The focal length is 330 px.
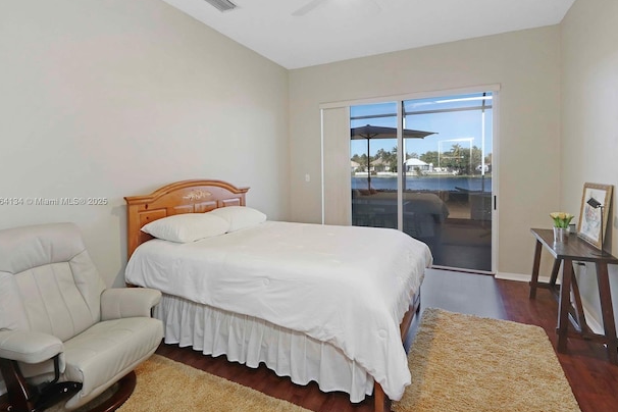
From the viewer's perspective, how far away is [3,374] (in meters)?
1.70

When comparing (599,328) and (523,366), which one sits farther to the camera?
(599,328)

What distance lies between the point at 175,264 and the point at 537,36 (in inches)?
180

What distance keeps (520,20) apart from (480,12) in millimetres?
570

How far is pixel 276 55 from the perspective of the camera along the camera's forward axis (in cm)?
462

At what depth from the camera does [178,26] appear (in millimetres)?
3280

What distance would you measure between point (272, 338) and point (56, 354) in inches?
45.3

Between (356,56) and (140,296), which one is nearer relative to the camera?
(140,296)

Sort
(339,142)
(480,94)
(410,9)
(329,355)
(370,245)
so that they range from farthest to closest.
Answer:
(339,142)
(480,94)
(410,9)
(370,245)
(329,355)

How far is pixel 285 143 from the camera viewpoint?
526 cm

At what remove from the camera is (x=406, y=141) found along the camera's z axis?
185 inches

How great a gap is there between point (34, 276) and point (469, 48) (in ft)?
16.1

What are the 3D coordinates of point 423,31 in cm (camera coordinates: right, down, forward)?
(135, -206, 389)

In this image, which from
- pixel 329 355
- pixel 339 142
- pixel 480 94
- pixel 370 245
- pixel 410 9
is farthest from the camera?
pixel 339 142

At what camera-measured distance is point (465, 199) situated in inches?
176

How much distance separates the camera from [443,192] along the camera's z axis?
4577 mm

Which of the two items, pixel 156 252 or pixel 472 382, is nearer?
pixel 472 382

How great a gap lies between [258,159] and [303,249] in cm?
245

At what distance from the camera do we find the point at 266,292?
6.76ft

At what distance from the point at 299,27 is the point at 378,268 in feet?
9.77

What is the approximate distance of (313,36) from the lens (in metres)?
3.98

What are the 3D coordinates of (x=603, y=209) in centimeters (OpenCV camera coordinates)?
(223, 3, 254)

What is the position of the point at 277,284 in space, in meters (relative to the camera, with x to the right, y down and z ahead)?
(-0.19, 0.48, 2.03)
